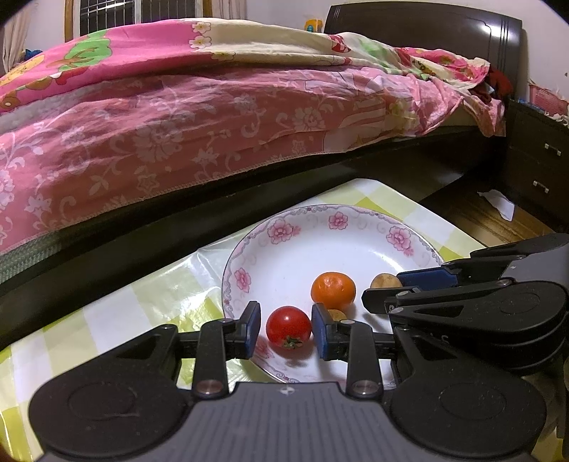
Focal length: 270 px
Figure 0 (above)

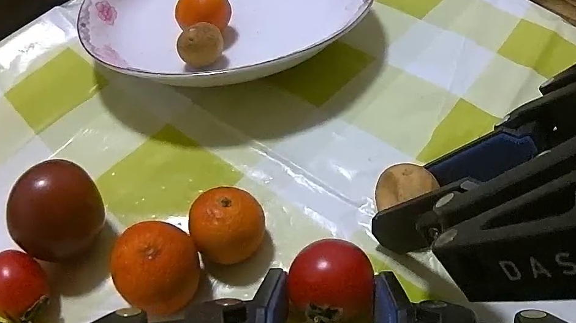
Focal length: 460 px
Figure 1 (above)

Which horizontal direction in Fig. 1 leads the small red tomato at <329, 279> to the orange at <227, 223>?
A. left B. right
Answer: A
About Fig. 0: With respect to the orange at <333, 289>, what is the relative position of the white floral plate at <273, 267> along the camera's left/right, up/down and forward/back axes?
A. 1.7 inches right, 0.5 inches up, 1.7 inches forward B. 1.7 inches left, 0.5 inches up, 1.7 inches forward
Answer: B
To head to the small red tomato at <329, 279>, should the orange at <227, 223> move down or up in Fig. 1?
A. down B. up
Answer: A
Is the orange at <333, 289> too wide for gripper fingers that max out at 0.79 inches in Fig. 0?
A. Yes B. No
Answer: A
